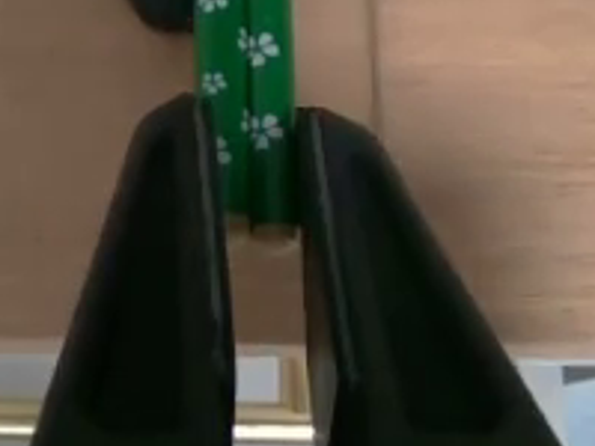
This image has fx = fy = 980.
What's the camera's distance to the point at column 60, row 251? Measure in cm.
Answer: 18.1
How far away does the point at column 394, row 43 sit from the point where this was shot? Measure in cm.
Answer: 19.6
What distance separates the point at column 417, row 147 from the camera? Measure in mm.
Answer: 192
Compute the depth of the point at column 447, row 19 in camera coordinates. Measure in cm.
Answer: 19.9
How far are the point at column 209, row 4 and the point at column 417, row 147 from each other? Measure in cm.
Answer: 5.0
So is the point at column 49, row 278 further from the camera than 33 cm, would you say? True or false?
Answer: False
